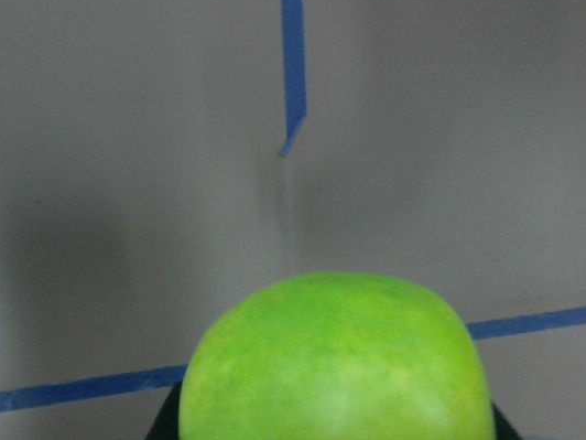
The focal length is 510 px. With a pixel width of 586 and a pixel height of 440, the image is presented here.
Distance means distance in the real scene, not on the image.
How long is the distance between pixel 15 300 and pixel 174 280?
0.227ft

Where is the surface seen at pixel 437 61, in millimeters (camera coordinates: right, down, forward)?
(68, -74, 239)

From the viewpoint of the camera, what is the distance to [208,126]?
225 millimetres

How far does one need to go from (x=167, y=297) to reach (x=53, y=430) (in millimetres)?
82

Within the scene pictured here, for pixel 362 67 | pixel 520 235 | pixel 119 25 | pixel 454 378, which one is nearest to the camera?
pixel 454 378

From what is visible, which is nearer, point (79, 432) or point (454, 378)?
point (454, 378)

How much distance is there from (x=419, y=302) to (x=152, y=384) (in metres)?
0.153

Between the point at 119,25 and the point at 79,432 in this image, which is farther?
the point at 79,432

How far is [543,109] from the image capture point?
0.831ft

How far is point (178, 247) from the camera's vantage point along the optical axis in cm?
23.2

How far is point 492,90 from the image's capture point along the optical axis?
9.72 inches

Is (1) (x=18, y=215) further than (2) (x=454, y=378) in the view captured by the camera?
Yes

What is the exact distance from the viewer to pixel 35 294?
0.736ft

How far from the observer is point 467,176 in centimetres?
25.2

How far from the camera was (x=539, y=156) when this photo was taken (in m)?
0.257

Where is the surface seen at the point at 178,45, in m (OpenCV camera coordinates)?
(-0.049, -0.075, 0.218)

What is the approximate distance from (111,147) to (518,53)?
194 mm

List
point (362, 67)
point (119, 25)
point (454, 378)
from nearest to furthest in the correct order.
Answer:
1. point (454, 378)
2. point (119, 25)
3. point (362, 67)

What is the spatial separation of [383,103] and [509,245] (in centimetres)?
9.9

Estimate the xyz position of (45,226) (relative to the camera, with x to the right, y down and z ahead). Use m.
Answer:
(-0.108, 0.003, 0.220)

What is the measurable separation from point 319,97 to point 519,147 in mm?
104

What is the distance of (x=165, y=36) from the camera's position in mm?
216

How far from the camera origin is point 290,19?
0.735 feet
